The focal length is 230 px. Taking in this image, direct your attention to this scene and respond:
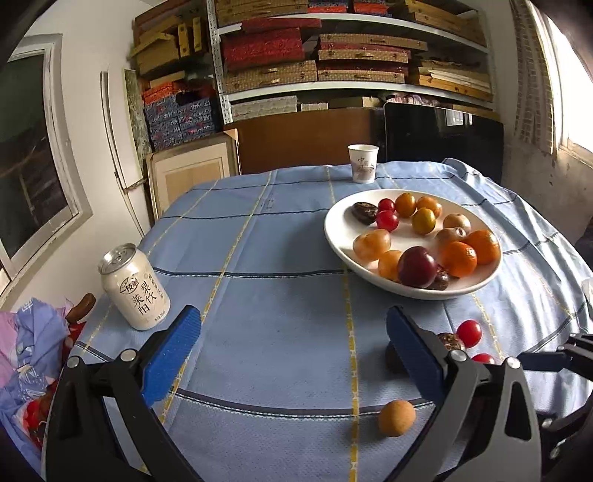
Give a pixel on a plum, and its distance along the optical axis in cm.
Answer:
(417,266), 17.9 cm

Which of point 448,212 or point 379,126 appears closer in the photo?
point 448,212

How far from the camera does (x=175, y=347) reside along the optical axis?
8.3 cm

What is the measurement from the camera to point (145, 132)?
3.988ft

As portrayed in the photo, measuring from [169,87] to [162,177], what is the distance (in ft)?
2.13

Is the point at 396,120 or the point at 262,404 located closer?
the point at 262,404

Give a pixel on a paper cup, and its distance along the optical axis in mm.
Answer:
[363,163], 478 mm

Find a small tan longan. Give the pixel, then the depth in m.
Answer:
(396, 417), 0.110 m

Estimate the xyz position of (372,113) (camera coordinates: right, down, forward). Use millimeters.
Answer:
(456, -759, 1107)

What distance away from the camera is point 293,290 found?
0.26 metres

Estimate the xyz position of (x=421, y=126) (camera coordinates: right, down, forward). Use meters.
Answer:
(0.739, -0.677, 1.031)

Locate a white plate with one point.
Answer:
[335,237]

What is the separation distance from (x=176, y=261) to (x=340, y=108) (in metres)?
1.29

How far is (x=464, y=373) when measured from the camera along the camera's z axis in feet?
0.17

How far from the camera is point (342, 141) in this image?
3.958 feet

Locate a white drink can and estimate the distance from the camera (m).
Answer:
(133, 288), 0.189 m

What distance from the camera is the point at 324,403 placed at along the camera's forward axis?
14.7 centimetres

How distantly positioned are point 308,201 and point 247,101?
109.9 centimetres

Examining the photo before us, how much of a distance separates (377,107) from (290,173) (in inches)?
38.32

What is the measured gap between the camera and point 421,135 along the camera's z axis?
1.06 m

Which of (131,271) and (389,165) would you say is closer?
(131,271)

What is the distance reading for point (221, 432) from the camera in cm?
12.8
